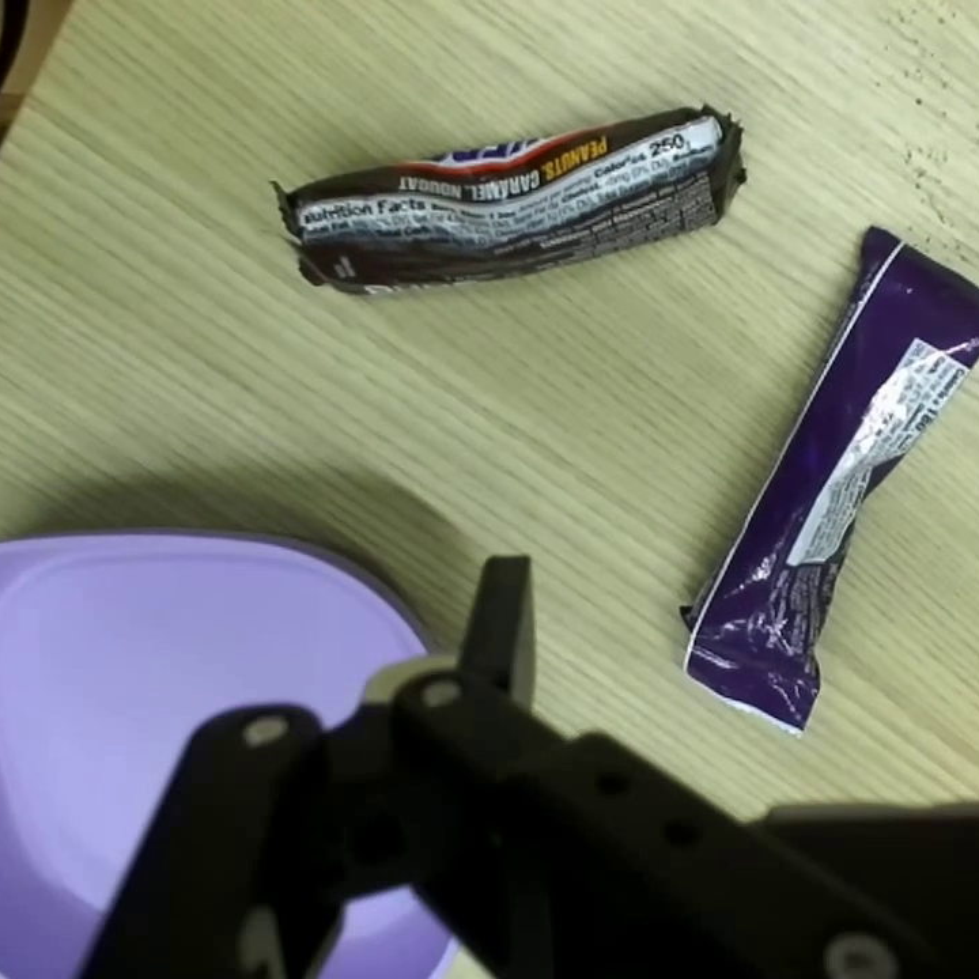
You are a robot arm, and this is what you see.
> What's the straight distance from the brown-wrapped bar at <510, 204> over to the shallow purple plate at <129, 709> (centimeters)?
approx. 21.9 centimeters
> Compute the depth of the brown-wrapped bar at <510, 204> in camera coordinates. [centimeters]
approx. 26.6 centimeters
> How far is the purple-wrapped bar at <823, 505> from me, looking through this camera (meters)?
approx. 0.276 meters
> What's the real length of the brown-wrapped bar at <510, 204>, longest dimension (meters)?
approx. 0.121 meters
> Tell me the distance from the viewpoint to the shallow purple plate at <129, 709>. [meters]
approx. 0.340 meters
